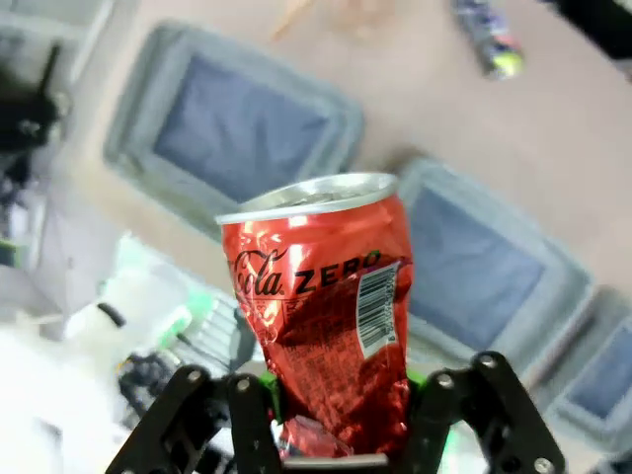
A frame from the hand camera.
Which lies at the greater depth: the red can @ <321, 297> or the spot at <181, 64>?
The spot at <181, 64>.

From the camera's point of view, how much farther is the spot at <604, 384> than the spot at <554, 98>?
3.2 in.

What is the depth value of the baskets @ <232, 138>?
17.9 in.

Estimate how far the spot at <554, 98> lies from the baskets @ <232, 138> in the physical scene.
17.1 in.

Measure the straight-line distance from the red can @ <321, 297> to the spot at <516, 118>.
16.8 in.

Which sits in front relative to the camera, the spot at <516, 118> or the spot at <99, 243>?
The spot at <516, 118>.

